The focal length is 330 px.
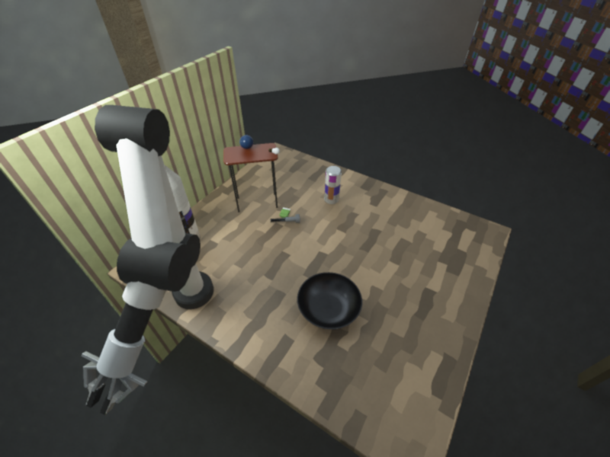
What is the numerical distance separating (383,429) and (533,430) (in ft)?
4.196

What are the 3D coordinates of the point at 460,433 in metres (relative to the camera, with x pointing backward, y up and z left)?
(-1.489, -0.925, -0.702)

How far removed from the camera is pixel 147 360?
1.714 meters

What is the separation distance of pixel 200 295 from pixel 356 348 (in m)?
0.429

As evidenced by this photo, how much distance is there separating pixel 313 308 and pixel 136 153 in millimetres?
568

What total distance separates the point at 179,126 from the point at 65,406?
1435 mm

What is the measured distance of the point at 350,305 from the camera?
0.890 meters

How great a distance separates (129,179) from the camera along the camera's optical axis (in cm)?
55.1

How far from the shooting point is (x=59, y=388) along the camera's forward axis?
1.619m

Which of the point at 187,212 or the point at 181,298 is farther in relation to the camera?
the point at 187,212

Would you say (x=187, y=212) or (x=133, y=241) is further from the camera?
(x=187, y=212)

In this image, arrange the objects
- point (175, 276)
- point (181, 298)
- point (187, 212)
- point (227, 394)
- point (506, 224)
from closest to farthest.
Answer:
point (175, 276) < point (181, 298) < point (187, 212) < point (227, 394) < point (506, 224)

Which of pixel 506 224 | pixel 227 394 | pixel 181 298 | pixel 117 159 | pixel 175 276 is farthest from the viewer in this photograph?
pixel 506 224

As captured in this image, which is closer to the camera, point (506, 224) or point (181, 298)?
point (181, 298)

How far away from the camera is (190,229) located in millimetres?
997

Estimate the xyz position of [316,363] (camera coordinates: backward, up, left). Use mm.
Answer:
(-794, -325, -28)

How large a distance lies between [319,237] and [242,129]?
745mm

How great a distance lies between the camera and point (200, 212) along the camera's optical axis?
45.50 inches

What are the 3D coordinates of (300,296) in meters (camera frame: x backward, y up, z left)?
(-0.886, -0.183, 0.011)

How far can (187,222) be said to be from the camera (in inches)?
38.41

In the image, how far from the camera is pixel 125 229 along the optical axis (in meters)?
1.196

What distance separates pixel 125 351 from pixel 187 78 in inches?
37.89

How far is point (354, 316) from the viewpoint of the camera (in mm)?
848
